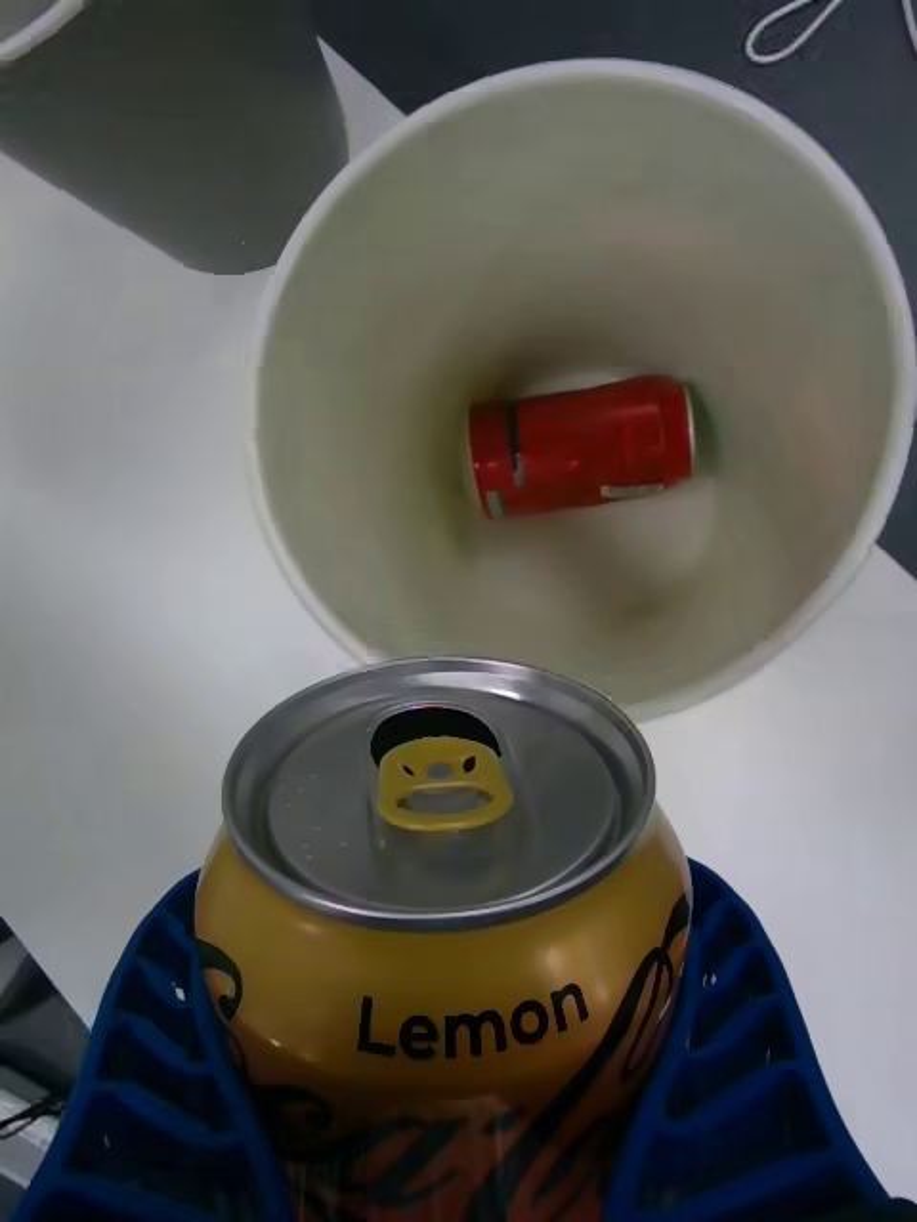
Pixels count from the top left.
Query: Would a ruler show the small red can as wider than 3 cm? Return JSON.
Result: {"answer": true}
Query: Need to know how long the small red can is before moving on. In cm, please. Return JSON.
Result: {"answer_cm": 13.6}
